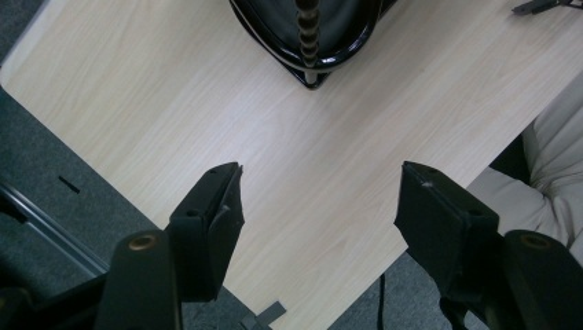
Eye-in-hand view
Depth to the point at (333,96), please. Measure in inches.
Looks like 15.8 in.
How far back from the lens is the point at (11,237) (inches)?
The point at (11,237) sits about 43.8 in away.
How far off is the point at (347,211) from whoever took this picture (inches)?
I'd say 16.4 in.
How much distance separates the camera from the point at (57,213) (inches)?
Approximately 43.1 in.
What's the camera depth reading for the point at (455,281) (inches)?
Depth: 2.9 in.
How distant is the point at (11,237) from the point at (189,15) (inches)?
Approximately 49.3 in.
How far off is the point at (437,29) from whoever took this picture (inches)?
I'd say 15.2 in.
